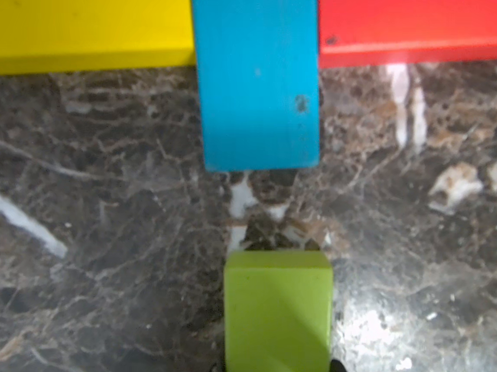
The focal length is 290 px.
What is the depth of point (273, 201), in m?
0.09
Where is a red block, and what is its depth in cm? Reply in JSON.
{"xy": [403, 8], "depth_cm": 6.8}
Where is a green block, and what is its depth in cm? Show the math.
Position in the image: (278, 284)
Endpoints: (226, 361), (329, 360)
Size in pixels = √((329 - 226)² + (361 - 360)²) = 103 px
Actual size ≈ 2.9 cm
Depth = focal length × actual size / size in pixels = 290 × 2.9 / 103 = 8.2 cm
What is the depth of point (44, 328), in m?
0.10
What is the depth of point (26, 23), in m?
0.07
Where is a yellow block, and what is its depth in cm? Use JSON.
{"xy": [18, 14], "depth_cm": 6.7}
